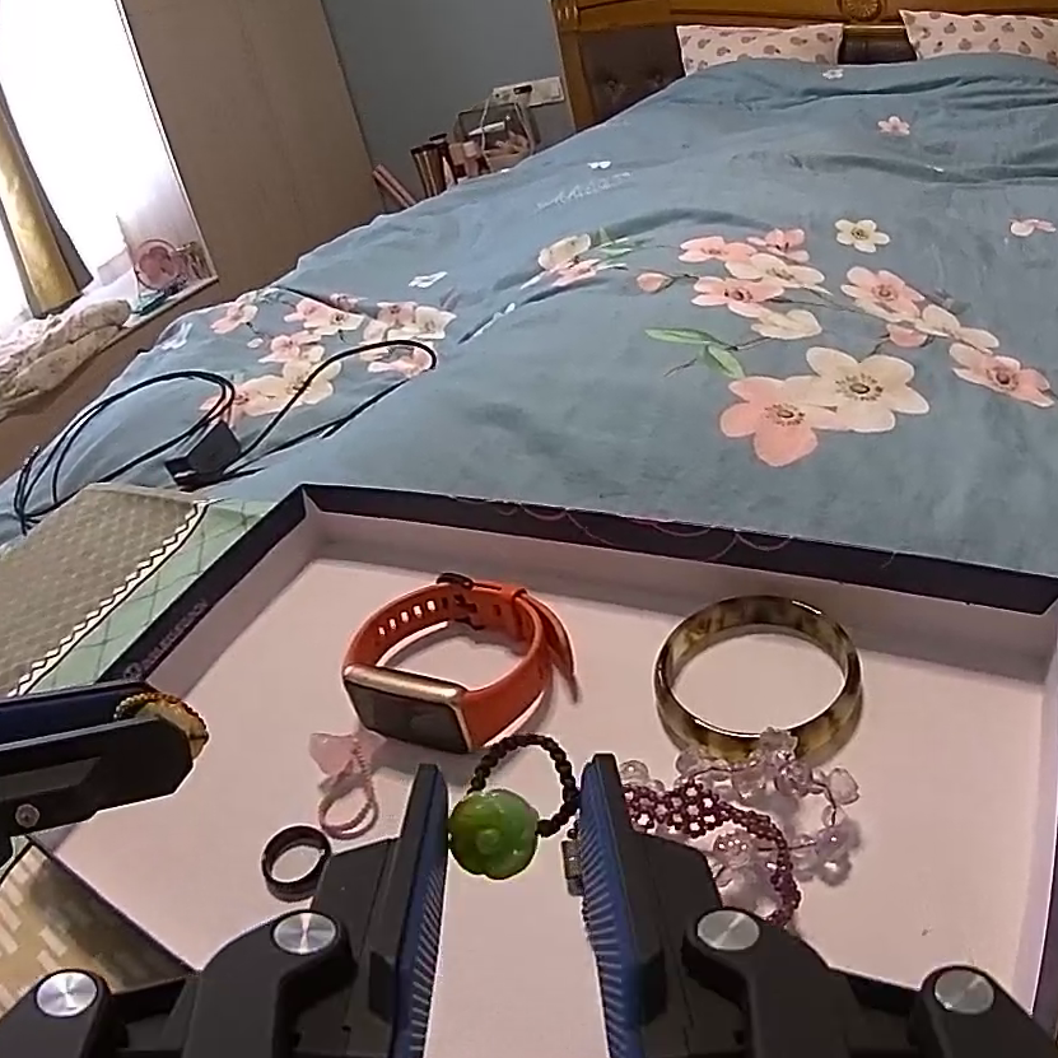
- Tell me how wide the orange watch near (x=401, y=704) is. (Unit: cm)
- 6.9 centimetres
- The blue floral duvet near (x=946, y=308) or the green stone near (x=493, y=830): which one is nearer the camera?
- The green stone
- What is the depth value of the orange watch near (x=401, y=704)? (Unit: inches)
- 9.1 inches
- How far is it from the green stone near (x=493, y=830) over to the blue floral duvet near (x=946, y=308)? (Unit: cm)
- 68.6 centimetres
